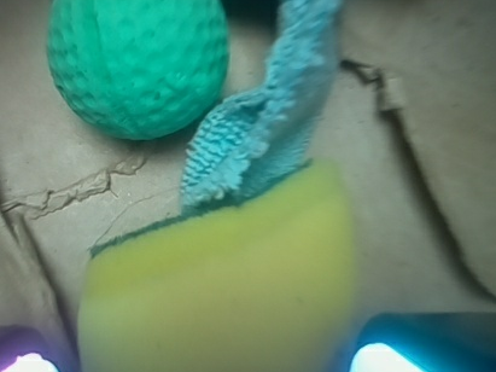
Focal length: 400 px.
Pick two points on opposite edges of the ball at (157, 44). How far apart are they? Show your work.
Physical size ≈ 3.6 cm
Edge pixels: (47, 44), (227, 44)
Size in the image = 227 − 47 = 180 px
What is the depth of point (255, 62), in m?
0.106
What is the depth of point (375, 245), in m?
0.107
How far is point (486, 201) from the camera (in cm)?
10.3
